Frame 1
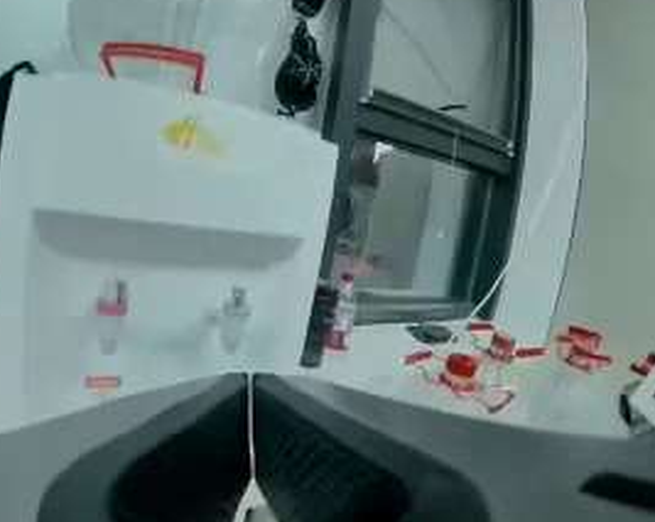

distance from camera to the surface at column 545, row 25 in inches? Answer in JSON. {"value_in": 52.1}
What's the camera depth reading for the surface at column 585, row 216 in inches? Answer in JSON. {"value_in": 51.3}
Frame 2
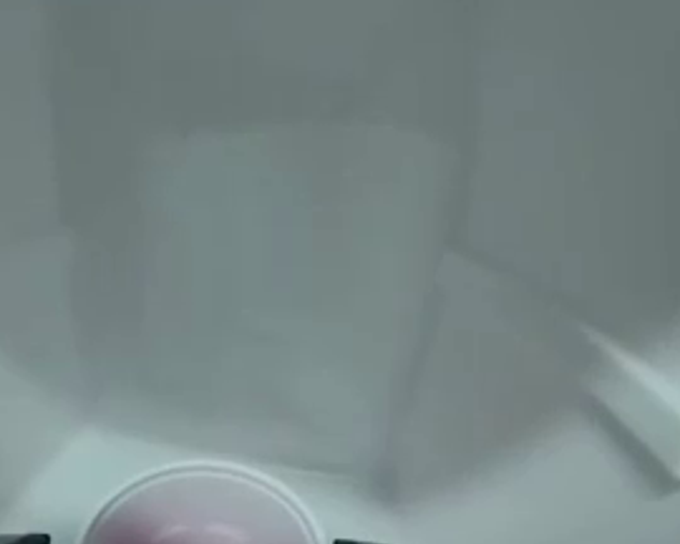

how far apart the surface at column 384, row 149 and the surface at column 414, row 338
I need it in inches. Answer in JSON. {"value_in": 3.1}
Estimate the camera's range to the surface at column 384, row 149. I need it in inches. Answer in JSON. {"value_in": 6.3}
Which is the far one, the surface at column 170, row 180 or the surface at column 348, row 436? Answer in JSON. {"value": "surface at column 348, row 436"}
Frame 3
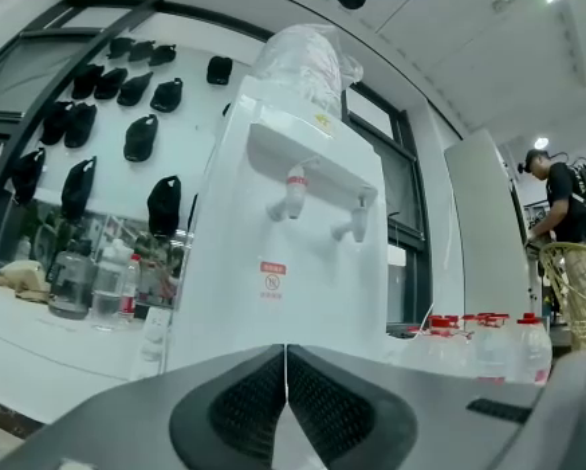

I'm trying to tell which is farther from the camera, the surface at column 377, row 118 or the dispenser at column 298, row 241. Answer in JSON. {"value": "surface at column 377, row 118"}
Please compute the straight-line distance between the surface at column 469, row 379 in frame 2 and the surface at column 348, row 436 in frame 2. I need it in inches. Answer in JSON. {"value_in": 2.6}
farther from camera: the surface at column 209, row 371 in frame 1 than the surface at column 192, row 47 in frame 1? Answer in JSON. {"value": true}
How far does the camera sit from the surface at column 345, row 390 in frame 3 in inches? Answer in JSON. {"value_in": 2.5}
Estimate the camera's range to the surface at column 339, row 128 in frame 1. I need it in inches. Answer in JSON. {"value_in": 39.4}
